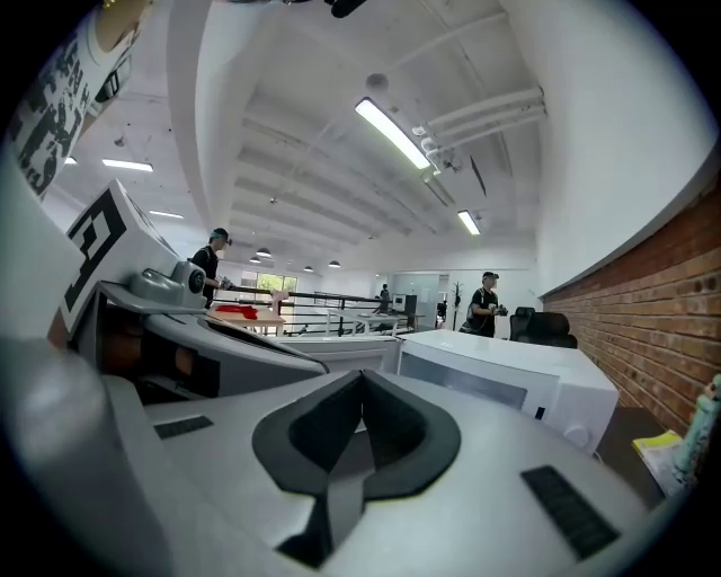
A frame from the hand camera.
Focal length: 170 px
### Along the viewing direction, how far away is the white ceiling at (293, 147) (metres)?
Roughly 2.217 m

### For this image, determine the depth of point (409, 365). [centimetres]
Roughly 43.2 cm

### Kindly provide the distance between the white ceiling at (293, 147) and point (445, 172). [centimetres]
Roughly 241.7 cm

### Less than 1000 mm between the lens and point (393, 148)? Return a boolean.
False

